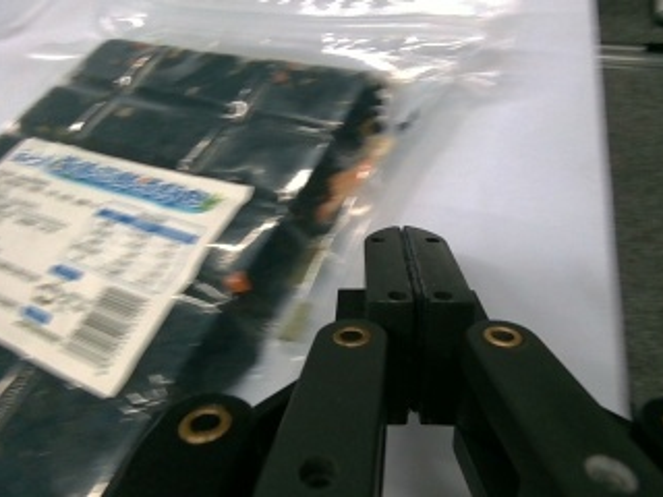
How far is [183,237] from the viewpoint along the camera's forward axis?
5.75 inches

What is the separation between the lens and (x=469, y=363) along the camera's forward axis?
0.232ft

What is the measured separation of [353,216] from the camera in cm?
14.4

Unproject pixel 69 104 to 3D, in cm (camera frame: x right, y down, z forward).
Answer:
(-11.0, -6.1, 19.6)

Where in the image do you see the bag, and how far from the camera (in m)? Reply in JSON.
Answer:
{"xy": [160, 197], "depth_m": 0.157}

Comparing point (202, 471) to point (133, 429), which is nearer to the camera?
point (202, 471)

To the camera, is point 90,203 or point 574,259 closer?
point 574,259

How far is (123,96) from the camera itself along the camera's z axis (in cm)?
19.1

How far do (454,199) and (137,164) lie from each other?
0.113m

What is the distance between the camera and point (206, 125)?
6.79 inches

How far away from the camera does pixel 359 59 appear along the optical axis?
18.5 cm

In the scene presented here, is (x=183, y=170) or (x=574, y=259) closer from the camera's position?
(x=574, y=259)

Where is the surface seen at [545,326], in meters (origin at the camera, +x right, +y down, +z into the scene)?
(0.055, 0.020, 0.112)

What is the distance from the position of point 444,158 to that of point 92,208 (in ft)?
0.400

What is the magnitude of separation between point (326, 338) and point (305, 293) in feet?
0.198

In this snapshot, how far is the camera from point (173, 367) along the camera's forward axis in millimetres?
124

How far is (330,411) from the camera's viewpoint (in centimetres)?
5.7
